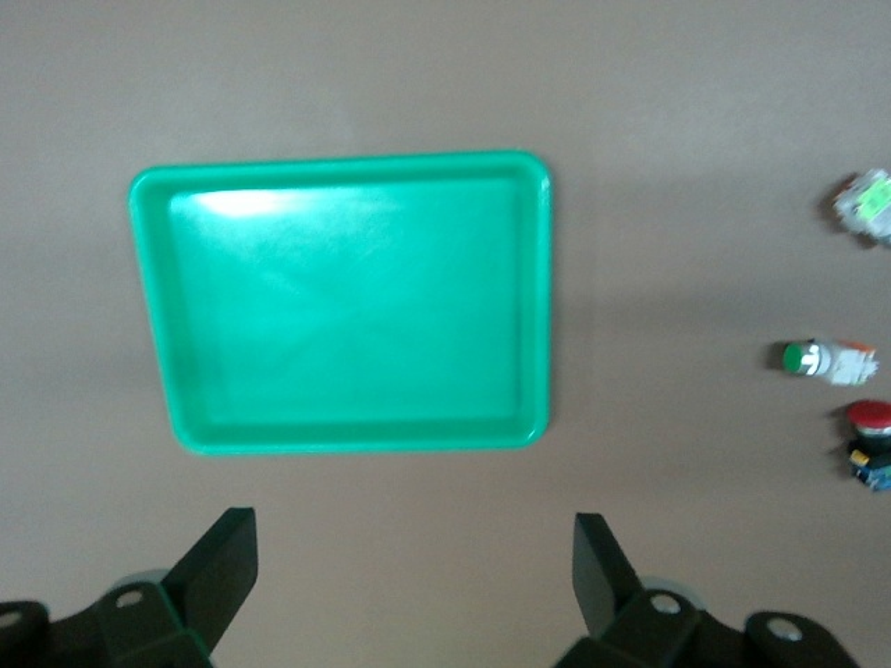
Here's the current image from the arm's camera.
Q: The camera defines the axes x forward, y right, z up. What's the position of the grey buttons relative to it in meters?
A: (0.454, 0.322, -0.018)
